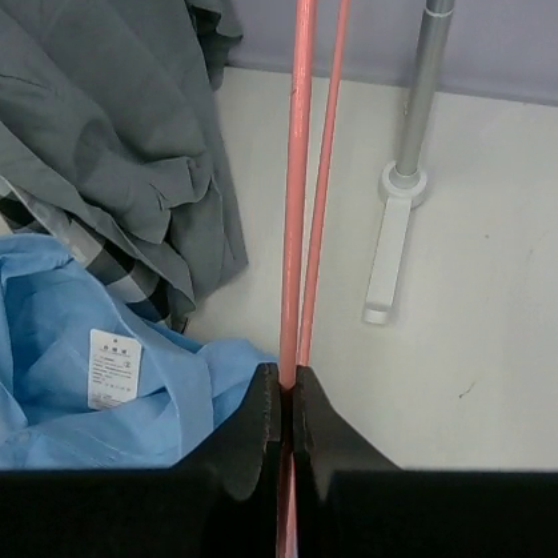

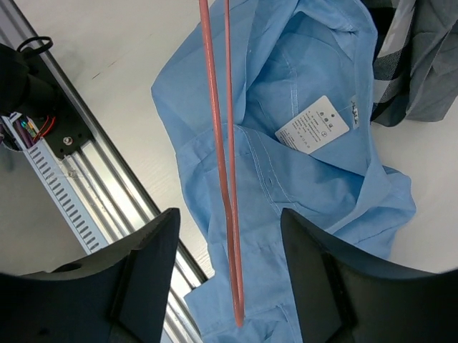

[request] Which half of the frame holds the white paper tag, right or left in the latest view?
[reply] Right
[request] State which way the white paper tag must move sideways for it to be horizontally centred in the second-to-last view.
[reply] Right
